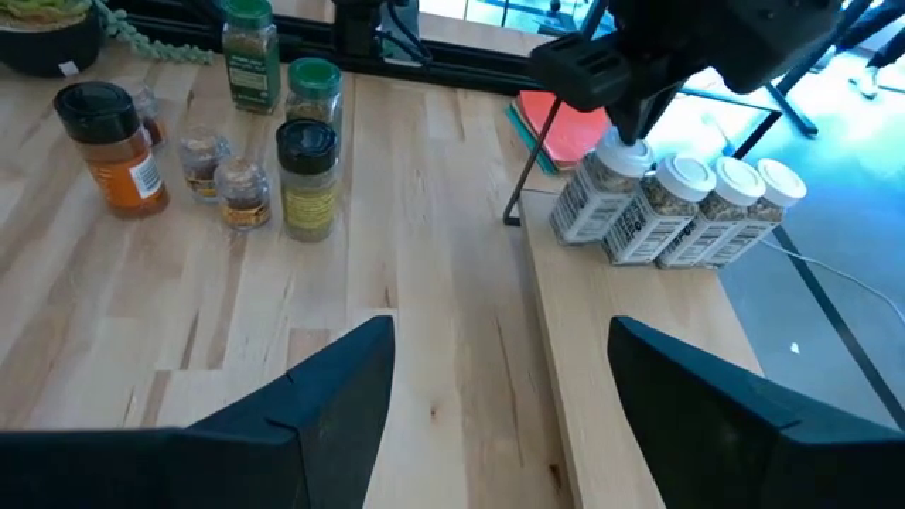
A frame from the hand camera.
Which side of the white lid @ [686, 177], left or right from the camera's view, is nearer to the green-lidded jar @ [249, 28] for a hand to reach in?
Options: right | left
left

Would telling the robot to swing its gripper rightward in the camera frame send it toward it or away from it, with respect to the green-lidded jar @ [249, 28]?
Options: toward it | away from it
away from it

Suppose a tracker confused the two and placed the white lid at the orange jar @ [92, 105]'s location. In the image, is its error toward the right or left?
Options: left | right
left

If a level laser beam moves upward across the image from its bottom, which of the green-lidded jar @ [249, 28] or the white lid does it cross first?
Options: the white lid | the green-lidded jar
the white lid

If the photo were a map with north at the top, would the white lid be north of the green-lidded jar @ [249, 28]?
Options: yes | no
no

